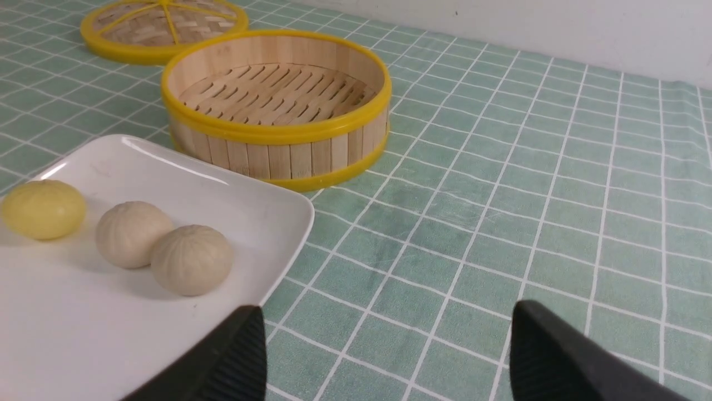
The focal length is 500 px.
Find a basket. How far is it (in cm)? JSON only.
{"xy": [278, 93], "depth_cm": 55.5}
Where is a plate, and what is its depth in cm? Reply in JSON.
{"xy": [97, 329], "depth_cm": 33.2}
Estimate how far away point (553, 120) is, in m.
0.59
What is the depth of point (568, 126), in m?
0.58
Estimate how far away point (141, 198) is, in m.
0.44
